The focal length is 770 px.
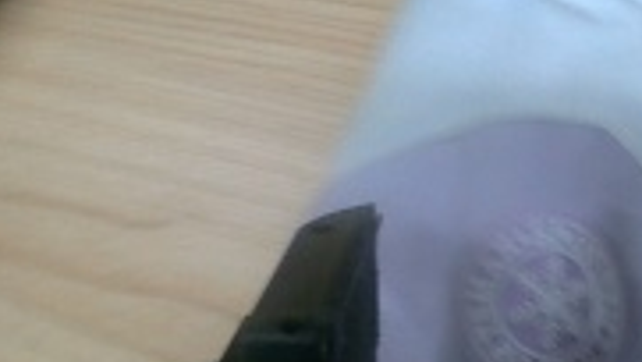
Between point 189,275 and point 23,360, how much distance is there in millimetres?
40

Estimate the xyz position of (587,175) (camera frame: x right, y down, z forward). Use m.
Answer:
(0.040, -0.001, 0.111)

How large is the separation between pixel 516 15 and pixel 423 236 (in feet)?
0.173

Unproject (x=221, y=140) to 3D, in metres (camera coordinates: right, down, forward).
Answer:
(-0.023, -0.010, 0.193)

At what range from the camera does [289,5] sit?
209 millimetres

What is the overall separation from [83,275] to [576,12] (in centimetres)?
12.2

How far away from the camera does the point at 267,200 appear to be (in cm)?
18.3

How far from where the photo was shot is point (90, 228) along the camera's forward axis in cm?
19.0

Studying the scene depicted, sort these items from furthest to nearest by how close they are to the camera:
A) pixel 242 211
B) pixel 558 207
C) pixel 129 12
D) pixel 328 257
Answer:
pixel 129 12 > pixel 242 211 > pixel 558 207 > pixel 328 257

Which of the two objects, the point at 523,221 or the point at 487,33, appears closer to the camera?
the point at 523,221

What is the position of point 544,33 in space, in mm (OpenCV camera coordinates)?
(42, -28, 141)

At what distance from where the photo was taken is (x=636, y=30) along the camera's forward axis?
134 mm

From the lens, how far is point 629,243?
0.340ft

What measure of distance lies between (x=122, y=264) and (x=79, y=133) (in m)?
0.040

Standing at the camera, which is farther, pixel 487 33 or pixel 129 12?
pixel 129 12

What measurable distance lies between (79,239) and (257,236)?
4.2 cm

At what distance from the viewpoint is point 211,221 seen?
183 mm

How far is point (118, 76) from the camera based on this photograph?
0.210 metres

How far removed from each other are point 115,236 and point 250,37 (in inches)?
2.40

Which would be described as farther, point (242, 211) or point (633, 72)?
point (242, 211)

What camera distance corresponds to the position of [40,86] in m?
0.214

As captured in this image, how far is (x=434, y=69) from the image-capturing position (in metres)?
0.150

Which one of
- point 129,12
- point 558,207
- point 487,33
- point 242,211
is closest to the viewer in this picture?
point 558,207
